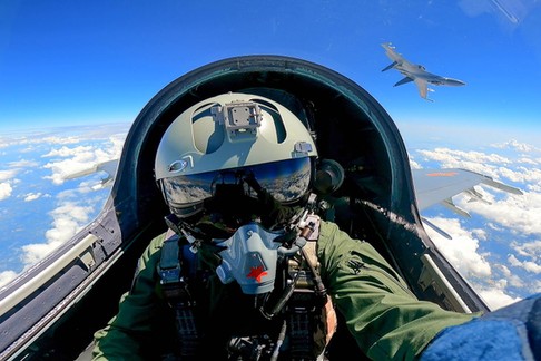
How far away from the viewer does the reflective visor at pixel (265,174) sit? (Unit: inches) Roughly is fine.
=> 23
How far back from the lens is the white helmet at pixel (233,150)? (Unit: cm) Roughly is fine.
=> 57
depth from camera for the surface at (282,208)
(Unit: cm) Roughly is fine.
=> 59
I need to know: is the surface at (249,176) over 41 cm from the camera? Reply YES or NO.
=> YES
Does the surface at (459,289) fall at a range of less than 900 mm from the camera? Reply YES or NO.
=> YES
